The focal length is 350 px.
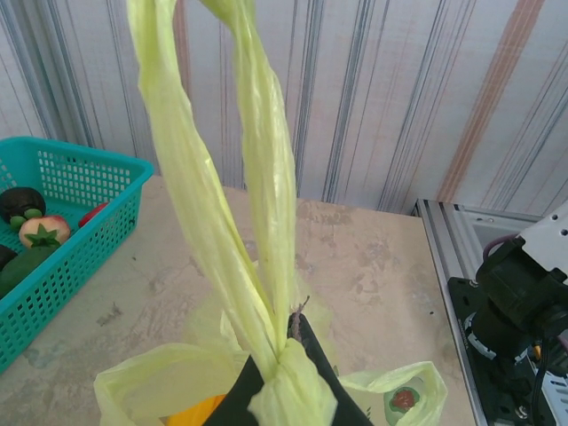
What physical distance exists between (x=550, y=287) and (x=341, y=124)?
1.345ft

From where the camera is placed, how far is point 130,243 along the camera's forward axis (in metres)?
0.53

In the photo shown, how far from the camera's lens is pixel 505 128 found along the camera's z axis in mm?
588

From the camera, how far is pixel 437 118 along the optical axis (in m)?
0.60

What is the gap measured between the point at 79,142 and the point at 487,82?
78.1 centimetres

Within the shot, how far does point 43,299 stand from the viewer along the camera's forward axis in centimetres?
37.6

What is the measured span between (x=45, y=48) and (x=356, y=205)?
0.65m

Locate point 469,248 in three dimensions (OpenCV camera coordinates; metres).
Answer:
(0.321, 0.064, 0.586)

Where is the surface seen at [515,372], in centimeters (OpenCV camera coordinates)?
(27.4, 18.8, 39.9)

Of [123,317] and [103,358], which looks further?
[123,317]

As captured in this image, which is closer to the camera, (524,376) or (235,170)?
(524,376)

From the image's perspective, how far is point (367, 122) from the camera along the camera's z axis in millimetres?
622

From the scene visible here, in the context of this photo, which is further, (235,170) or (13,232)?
(235,170)

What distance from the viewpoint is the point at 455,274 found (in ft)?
1.76

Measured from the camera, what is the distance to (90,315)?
0.43 meters

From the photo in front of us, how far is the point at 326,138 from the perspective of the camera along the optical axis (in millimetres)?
652

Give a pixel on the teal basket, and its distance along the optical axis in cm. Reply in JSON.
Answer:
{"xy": [84, 240], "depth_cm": 39.7}

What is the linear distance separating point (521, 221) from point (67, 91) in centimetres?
91.0
